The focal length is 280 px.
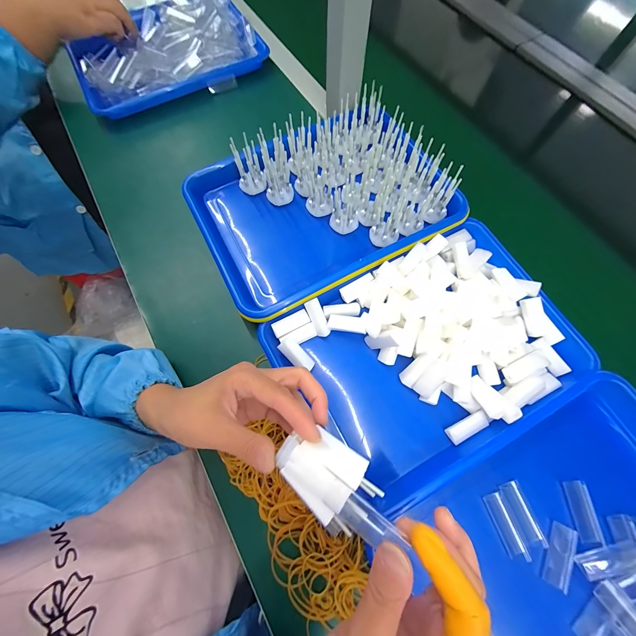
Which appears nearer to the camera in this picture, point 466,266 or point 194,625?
point 194,625

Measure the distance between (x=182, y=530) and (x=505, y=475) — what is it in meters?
0.32

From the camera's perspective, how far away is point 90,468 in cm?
19.3

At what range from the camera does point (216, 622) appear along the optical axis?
231 millimetres

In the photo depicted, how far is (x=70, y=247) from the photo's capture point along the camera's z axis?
2.756 feet

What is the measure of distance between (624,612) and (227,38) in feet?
3.01

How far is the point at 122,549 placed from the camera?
198 mm

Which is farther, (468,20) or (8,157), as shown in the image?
(468,20)

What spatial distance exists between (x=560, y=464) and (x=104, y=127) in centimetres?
82.4

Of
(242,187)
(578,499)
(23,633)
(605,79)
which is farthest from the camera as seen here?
(605,79)

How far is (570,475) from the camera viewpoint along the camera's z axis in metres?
0.30

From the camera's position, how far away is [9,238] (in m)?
0.77

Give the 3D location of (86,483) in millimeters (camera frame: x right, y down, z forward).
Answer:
(-156, 112, 188)

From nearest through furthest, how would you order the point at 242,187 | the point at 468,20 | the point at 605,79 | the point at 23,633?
the point at 23,633, the point at 242,187, the point at 605,79, the point at 468,20

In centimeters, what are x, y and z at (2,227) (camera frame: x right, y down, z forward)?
(-82.5, -23.7, 72.5)

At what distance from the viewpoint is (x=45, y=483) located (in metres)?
0.17

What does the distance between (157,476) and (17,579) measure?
0.305 ft

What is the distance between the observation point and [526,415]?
0.963 ft

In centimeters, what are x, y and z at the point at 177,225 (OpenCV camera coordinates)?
(-22.1, -14.5, 43.7)

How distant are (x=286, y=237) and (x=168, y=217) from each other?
7.93 inches

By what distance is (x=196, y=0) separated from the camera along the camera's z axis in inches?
20.18

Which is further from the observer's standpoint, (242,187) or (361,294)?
(242,187)

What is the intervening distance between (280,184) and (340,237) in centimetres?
11.6
